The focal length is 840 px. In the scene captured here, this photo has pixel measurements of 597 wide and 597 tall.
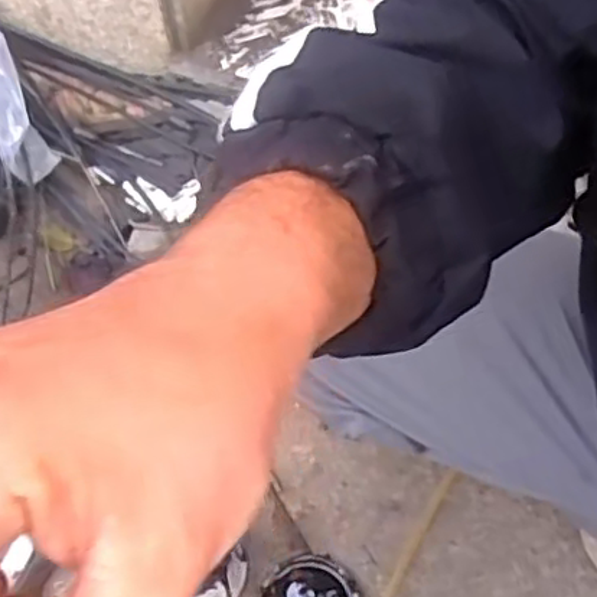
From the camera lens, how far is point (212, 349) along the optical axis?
0.202m

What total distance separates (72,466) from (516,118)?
0.216 meters

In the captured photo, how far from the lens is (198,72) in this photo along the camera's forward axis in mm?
1070

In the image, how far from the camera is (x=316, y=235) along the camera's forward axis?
0.779ft

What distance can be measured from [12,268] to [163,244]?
0.582 feet

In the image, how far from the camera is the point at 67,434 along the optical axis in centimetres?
17.5

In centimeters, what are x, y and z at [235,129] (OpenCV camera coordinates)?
(-2.2, -6.0, 29.7)

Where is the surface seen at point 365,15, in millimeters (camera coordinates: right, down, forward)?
(87, -370, 1091)

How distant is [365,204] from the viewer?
257mm

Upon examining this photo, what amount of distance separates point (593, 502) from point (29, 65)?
868mm

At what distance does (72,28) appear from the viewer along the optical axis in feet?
3.622

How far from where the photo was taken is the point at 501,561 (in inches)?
31.87

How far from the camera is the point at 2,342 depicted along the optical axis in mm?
187

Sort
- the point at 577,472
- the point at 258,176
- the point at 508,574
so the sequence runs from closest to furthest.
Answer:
the point at 258,176 < the point at 577,472 < the point at 508,574

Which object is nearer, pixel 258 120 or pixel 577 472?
pixel 258 120

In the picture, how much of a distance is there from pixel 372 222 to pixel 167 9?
2.832ft

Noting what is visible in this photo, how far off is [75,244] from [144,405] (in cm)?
85.1

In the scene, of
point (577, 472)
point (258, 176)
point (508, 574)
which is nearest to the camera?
point (258, 176)

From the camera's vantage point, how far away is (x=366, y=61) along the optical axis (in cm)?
30.5

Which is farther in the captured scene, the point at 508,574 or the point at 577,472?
the point at 508,574

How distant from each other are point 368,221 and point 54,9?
38.12 inches

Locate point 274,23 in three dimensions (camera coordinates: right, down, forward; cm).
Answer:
(-3.1, -36.4, 110.8)
